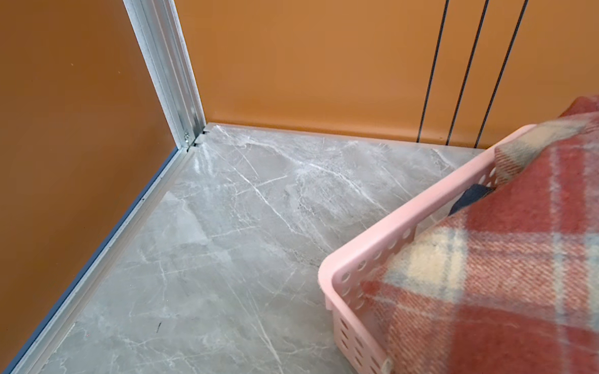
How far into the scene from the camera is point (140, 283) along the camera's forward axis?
0.32 m

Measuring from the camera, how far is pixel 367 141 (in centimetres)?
44.5

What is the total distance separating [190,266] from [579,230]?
0.29 metres

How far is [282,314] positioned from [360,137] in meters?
0.28

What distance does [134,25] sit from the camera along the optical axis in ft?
1.41

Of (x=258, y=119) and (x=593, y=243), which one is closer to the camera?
(x=593, y=243)

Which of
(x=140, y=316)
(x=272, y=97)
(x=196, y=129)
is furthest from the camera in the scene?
(x=196, y=129)

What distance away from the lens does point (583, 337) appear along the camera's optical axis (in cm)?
13.4

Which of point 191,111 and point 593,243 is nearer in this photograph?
point 593,243

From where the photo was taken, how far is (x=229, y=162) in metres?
0.43

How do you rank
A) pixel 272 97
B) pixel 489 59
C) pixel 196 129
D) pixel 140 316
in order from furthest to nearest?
pixel 196 129 → pixel 272 97 → pixel 489 59 → pixel 140 316

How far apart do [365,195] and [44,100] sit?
1.047 ft

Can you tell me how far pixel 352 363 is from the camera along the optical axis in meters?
0.25

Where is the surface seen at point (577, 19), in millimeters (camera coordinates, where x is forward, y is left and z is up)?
(351, -272, 152)

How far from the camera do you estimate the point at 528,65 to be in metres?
0.38

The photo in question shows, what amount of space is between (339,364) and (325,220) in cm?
13.9

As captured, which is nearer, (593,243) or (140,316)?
(593,243)

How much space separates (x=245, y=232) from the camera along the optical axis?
1.152 feet

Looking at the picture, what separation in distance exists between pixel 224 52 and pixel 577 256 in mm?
433

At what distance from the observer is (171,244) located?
346 mm

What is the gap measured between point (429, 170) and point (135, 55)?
379 mm

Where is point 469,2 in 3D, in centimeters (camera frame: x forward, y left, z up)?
(36.4, -17.2, 17.4)

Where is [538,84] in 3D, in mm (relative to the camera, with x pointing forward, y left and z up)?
(391, -264, 105)
